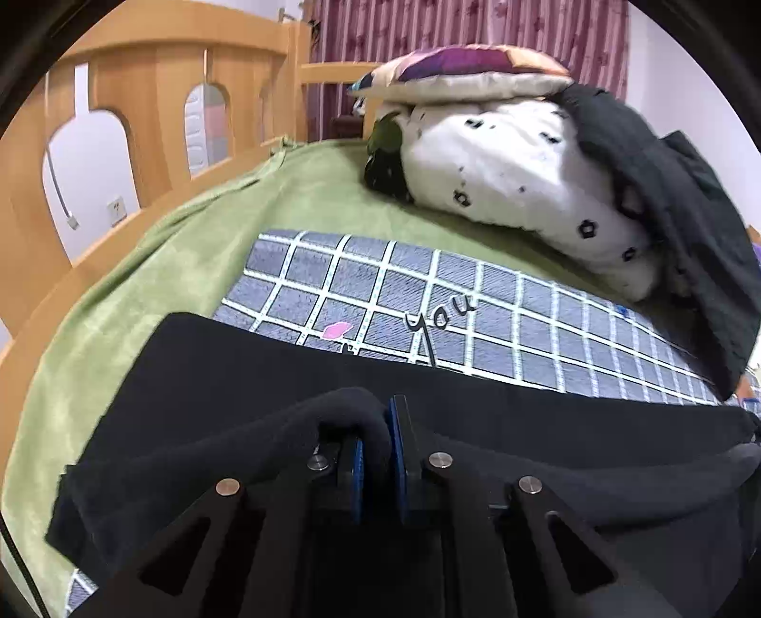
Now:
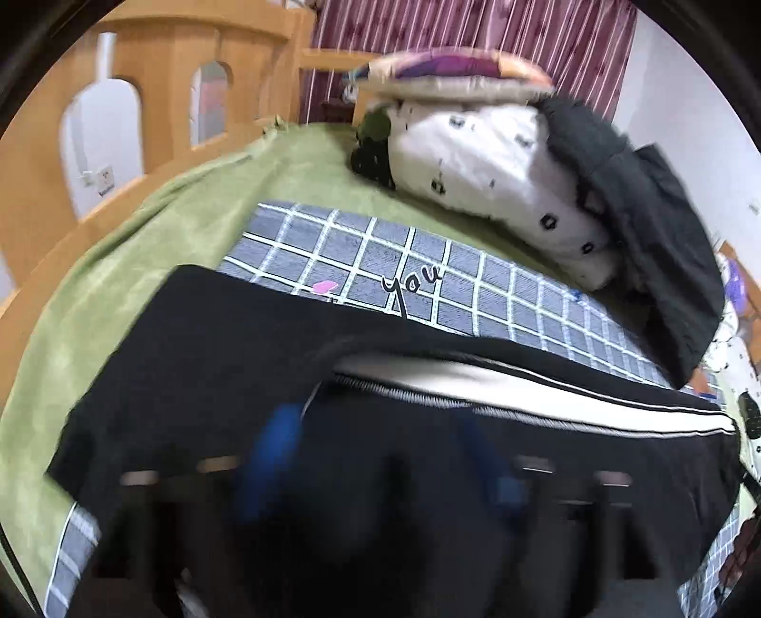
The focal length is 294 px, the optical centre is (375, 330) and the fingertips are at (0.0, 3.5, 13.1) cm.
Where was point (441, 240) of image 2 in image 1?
[470, 263]
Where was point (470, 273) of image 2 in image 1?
[506, 300]
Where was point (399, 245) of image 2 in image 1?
[422, 272]
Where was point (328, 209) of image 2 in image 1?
[338, 236]
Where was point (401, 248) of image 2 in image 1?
[425, 276]
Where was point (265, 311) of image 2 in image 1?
[263, 367]
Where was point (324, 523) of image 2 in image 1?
out of view
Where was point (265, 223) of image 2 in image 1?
[266, 257]
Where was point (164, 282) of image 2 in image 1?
[152, 335]
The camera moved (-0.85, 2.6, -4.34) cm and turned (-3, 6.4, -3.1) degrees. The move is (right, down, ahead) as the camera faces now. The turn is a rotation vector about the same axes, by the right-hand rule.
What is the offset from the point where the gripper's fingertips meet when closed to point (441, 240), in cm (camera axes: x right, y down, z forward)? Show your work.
Match in image 1: (470, 263)
Lens distortion: too large to triangulate
Depth ~ 31.3 cm
Right of the camera ~ 7.3 cm
Down from the camera ~ -10.0 cm
Offset = (right, down, depth) - fingertips = (7.3, -10.0, 31.3) - (0.0, 3.5, 13.1) = (7.3, -13.5, 18.2) cm
Between the fingers? no
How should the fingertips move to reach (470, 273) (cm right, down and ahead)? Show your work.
Match in image 1: (506, 300)
Lens distortion: too large to triangulate
Depth ~ 30.6 cm
Right of the camera ~ 10.3 cm
Down from the camera ~ -6.2 cm
Offset = (right, down, depth) - fingertips = (10.3, -6.2, 30.6) - (0.0, 3.5, 13.1) = (10.3, -9.7, 17.5) cm
Between the fingers? no
